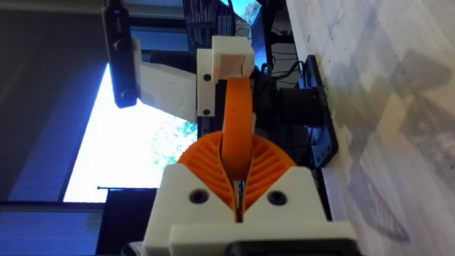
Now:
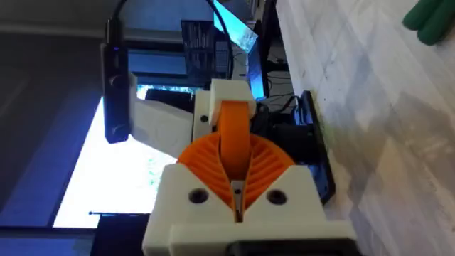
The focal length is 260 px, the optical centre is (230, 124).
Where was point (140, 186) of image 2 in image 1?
[145, 163]
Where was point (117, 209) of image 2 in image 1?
[124, 183]
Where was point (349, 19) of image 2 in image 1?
out of view
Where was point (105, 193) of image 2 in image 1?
[112, 169]
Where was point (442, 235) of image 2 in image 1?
[440, 176]
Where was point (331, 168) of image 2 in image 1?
[334, 129]
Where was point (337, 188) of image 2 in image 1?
[339, 146]
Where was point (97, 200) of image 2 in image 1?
[104, 176]
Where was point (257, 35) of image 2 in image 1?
[260, 5]
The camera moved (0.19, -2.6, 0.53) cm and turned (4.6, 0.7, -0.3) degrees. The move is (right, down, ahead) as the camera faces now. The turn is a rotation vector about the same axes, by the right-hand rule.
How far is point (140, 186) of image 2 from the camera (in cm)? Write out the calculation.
In image 1: (145, 163)
Lens distortion: small
Corrected for the turn = (145, 163) rotated by (-4.6, -0.7, 0.3) degrees = (140, 184)
Disparity in y = 184 - 186 = -2 px, too small to triangulate
Depth ≈ 309.8 cm
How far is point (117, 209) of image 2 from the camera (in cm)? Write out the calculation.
In image 1: (124, 183)
Lens distortion: small
Corrected for the turn = (124, 183) rotated by (-4.6, -0.7, 0.3) degrees = (118, 205)
Disparity in y = 205 - 209 = -4 px, too small to triangulate
Depth ≈ 291.8 cm
